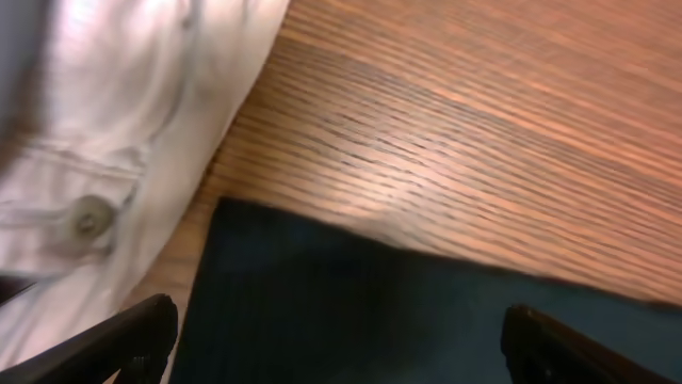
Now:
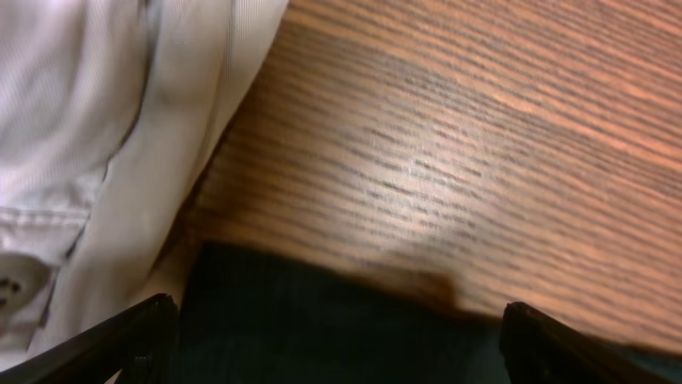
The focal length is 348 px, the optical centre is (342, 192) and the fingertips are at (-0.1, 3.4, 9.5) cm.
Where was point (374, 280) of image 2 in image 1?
[347, 227]
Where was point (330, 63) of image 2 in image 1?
[311, 66]
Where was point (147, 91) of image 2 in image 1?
[185, 85]
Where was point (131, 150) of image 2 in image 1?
[173, 128]
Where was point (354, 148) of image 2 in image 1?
[331, 129]
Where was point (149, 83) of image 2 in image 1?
[187, 80]
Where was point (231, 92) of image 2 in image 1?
[241, 86]
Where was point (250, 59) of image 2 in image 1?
[254, 61]
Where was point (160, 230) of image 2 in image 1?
[193, 183]
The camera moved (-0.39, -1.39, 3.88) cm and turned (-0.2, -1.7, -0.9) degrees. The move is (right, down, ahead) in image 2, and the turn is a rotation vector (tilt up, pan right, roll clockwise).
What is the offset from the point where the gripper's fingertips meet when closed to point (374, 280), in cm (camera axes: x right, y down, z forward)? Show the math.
Same point in image 1: (347, 227)
Lens distortion: small
Corrected for the turn = (347, 227) rotated by (0.2, 1.7, 0.9) degrees = (357, 226)
Disparity in y = 226 - 280 = -54 px
Pixels from centre = 226 - 192 = 34 px
Depth = (focal length × move down - pixels from centre × move ahead) / disparity = (348 × (-1.39) - 34 × 3.88) / (-54) = (-483.72 - 131.92) / (-54) = -615.64 / (-54) = 11.4 cm
Right of the camera = (x - centre x) × depth / focal length = (374 - 342) × 11.4 / 348 = 1.0 cm
Down from the camera = (y - centre y) × depth / focal length = (280 - 192) × 11.4 / 348 = 2.9 cm
Offset = (right, down, depth) - fingertips = (1.0, 2.9, 11.4) - (-0.1, 3.4, 9.5) = (1.1, -0.5, 1.9) cm
Would closing now pinch that exact spot? no
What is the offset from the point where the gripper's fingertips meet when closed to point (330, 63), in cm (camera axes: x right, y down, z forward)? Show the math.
Same point in image 1: (311, 66)
Lens distortion: small
Corrected for the turn = (311, 66) rotated by (0.2, 1.7, 0.9) degrees = (323, 65)
Disparity in x = 323 - 330 = -7 px, too small to triangulate
Estimated depth ≈ 10.8 cm
Right of the camera = (x - centre x) × depth / focal length = (330 - 342) × 10.8 / 348 = -0.4 cm
Down from the camera = (y - centre y) × depth / focal length = (63 - 192) × 10.8 / 348 = -4.0 cm
Offset = (right, down, depth) - fingertips = (-0.4, -4.0, 10.8) - (-0.1, 3.4, 9.5) = (-0.3, -7.4, 1.3) cm
Would closing now pinch that exact spot? no
